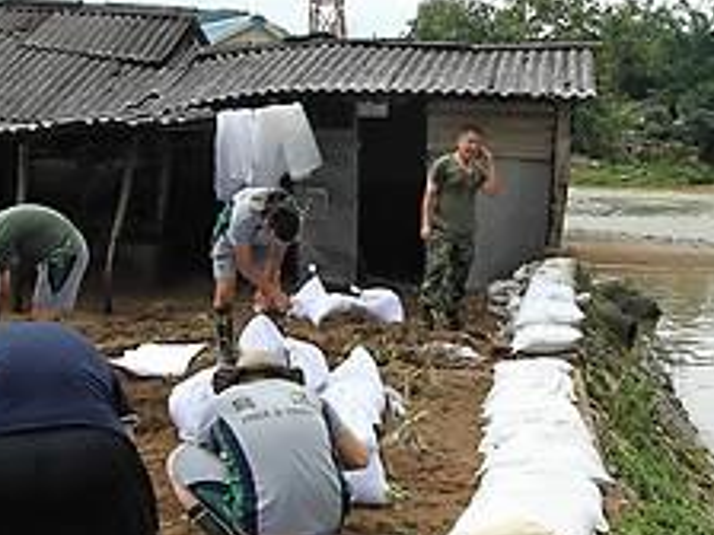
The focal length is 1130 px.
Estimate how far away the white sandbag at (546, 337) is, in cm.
603.5
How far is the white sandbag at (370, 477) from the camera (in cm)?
415.6
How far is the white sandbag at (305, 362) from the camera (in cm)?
488.9
